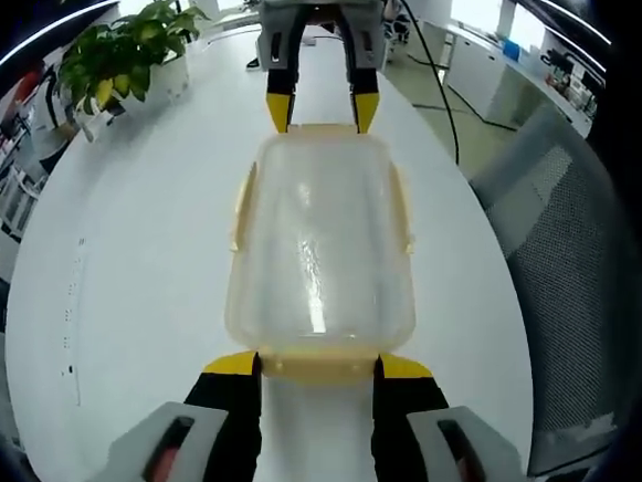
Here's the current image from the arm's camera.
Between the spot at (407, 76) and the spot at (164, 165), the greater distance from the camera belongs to the spot at (407, 76).
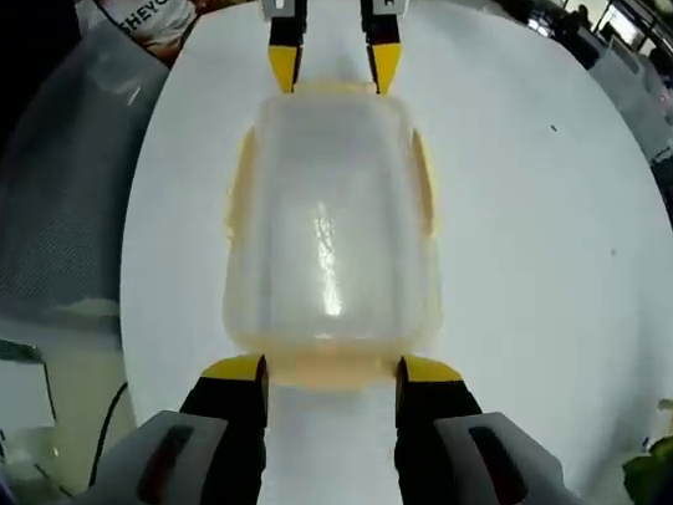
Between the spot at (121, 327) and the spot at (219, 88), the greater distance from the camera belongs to the spot at (219, 88).
